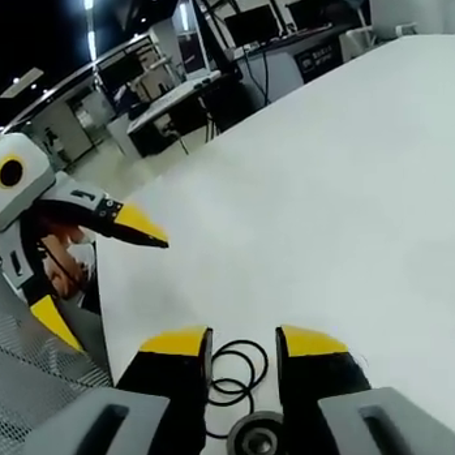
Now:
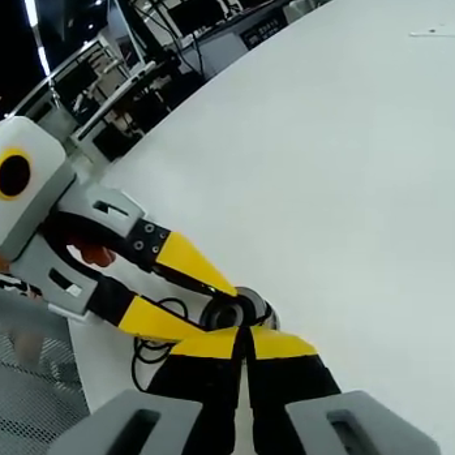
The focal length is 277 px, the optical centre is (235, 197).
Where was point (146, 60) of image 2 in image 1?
[212, 67]
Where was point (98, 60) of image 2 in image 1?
[145, 55]
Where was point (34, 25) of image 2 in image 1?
[89, 8]
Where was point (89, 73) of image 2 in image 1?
[136, 66]
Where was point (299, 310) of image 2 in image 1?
[382, 366]
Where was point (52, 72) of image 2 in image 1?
[98, 58]
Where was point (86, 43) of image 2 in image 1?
[136, 36]
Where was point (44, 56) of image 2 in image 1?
[93, 41]
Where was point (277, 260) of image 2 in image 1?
[363, 314]
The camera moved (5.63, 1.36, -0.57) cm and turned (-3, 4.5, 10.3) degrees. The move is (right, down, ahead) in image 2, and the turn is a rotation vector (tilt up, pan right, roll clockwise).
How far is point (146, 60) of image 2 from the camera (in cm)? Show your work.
In image 1: (212, 67)
Lens distortion: too large to triangulate
Depth by eye ~ 60.2 cm
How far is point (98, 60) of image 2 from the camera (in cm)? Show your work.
In image 1: (145, 55)
Lens distortion: too large to triangulate
Depth by eye ~ 428.0 cm
